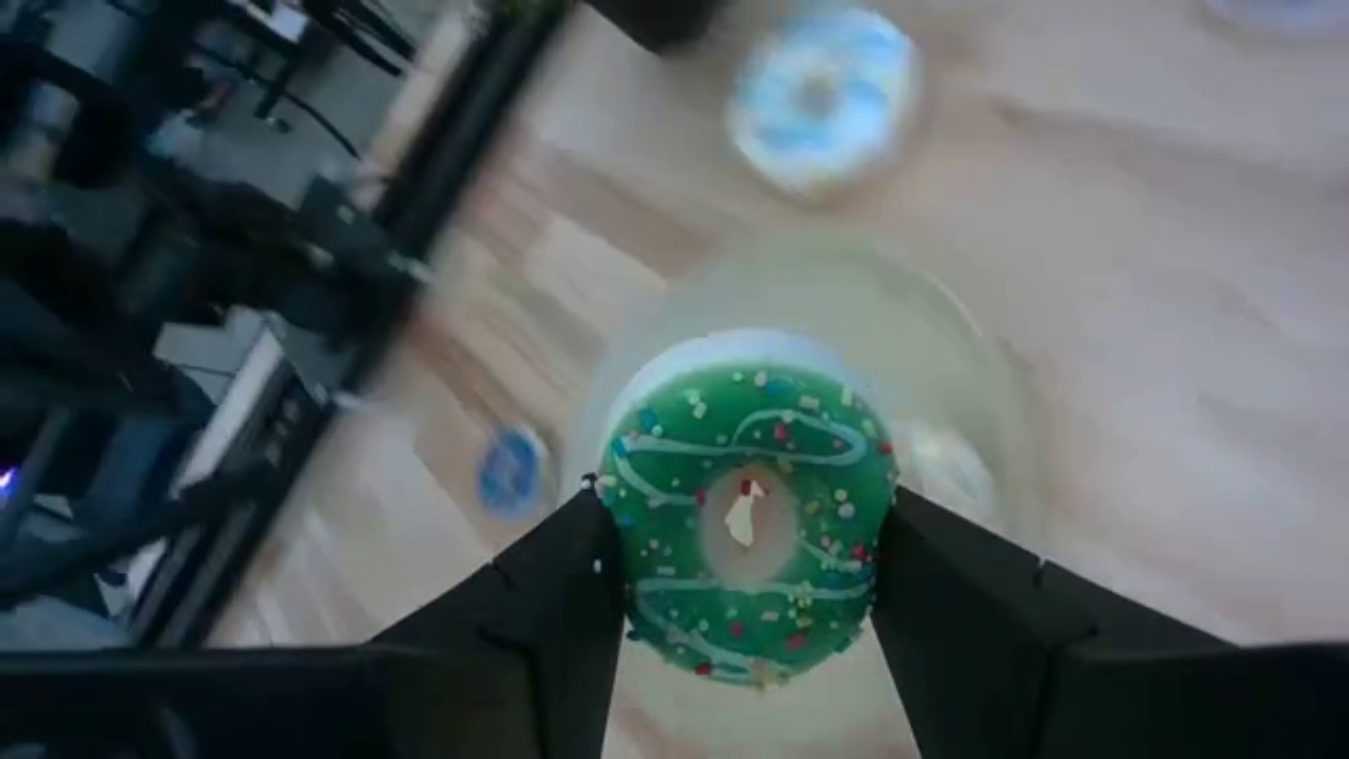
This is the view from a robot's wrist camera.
Determine whether the green donut is wider than 92 millimeters.
Answer:
No
